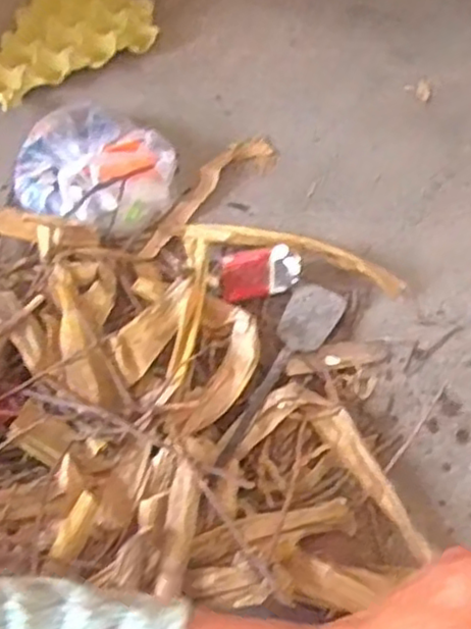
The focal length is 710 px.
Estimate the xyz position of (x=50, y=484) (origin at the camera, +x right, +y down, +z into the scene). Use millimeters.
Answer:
(-181, 166, 708)

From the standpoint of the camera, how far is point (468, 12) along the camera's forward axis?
1029 mm

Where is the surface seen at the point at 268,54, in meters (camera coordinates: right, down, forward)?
(0.047, -0.372, 0.996)

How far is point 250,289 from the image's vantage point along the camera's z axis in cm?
84.4

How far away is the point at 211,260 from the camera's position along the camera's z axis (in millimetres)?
866

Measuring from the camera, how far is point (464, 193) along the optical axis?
0.939 m

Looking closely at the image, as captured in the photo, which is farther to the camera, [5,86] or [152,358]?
[5,86]

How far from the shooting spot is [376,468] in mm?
775

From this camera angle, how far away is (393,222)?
924 mm

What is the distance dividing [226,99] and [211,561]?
0.604 m

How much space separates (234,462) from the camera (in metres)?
0.736

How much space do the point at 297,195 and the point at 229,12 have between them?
1.008ft

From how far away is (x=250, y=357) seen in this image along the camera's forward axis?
0.793 metres

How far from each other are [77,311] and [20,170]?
0.205 meters

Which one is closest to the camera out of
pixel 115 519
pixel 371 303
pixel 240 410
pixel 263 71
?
pixel 115 519

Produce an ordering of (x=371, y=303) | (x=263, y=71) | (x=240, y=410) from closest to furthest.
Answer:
(x=240, y=410)
(x=371, y=303)
(x=263, y=71)

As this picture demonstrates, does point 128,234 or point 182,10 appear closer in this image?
point 128,234

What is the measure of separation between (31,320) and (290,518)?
1.131 feet

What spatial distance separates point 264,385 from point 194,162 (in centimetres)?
33.5

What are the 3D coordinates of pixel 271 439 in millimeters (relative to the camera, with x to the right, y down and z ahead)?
(40, 137, 779)

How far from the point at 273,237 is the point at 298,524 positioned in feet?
1.097

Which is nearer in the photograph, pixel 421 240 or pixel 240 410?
pixel 240 410

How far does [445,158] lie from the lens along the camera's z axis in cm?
95.5
